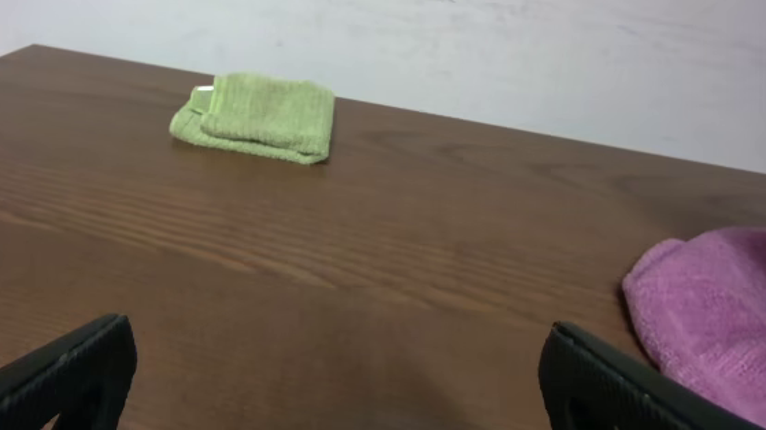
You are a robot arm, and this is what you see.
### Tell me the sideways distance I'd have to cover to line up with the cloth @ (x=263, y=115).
7.8 cm to the left

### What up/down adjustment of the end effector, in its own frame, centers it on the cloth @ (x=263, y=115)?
7.4 cm down

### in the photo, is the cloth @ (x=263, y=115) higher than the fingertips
yes

